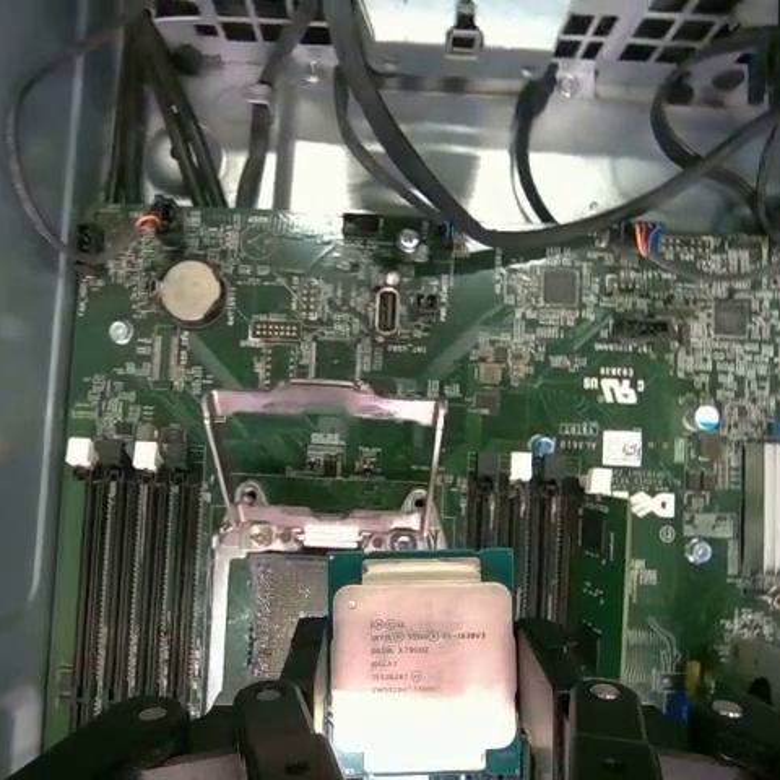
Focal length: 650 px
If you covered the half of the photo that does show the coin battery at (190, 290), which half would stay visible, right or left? right
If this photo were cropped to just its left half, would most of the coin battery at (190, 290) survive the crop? yes
